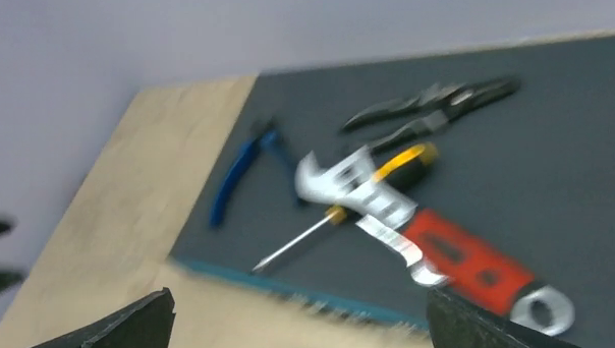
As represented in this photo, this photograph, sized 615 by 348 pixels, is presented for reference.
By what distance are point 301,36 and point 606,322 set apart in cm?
48.1

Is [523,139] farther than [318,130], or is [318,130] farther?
[318,130]

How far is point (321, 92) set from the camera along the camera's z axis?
20.87 inches

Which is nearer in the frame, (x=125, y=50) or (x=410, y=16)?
(x=410, y=16)

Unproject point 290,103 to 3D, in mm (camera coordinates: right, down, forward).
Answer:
(-21, -86, 546)

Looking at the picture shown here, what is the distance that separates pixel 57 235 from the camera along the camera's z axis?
741 mm

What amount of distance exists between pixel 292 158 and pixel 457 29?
0.763ft

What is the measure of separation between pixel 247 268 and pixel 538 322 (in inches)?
10.42

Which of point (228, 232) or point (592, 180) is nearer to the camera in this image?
point (592, 180)

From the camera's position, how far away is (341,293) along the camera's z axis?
14.91 inches

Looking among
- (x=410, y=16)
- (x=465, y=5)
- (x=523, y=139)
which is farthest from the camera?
(x=410, y=16)

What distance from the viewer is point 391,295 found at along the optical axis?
356 millimetres

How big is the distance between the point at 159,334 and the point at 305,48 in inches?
21.63

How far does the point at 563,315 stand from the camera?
0.284 meters

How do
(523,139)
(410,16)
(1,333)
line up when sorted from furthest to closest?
(1,333), (410,16), (523,139)

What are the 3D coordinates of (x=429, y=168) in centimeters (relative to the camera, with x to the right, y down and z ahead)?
(11.0, -0.5, 40.2)

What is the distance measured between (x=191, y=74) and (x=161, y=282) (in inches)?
15.09

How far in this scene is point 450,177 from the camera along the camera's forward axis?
1.273ft

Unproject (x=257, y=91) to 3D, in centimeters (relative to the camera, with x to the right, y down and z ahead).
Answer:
(-6.7, -11.0, 59.5)

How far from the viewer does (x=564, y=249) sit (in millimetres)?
311

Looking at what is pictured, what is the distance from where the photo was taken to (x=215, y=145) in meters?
0.659

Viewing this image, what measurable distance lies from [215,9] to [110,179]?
0.340 meters

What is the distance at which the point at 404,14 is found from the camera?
0.511 m
